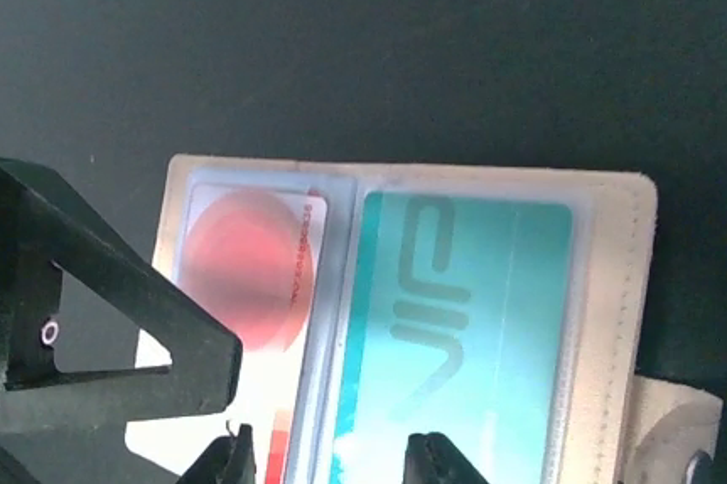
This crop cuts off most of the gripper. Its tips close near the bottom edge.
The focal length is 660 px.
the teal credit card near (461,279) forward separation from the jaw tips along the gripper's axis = 6.4 cm.
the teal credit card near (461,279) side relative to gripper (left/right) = Right.
